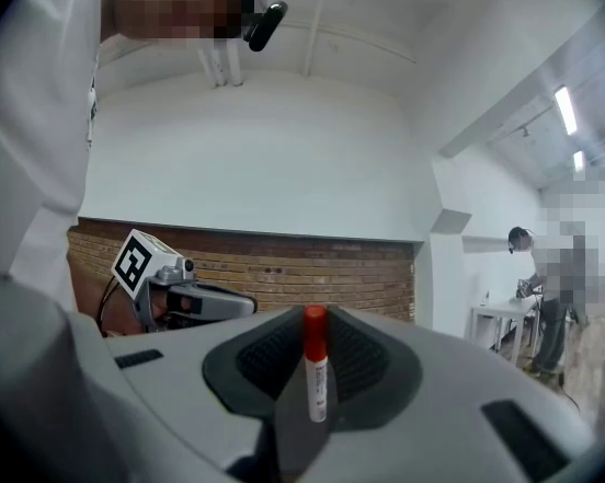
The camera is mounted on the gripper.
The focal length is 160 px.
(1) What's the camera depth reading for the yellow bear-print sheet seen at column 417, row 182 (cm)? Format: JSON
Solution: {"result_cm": null}
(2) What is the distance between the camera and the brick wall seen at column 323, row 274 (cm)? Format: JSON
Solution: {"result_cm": 111.5}
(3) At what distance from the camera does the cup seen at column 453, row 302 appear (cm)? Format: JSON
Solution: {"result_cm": null}
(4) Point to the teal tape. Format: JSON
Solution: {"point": null}
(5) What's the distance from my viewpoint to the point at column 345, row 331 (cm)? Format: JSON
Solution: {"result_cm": 8.9}
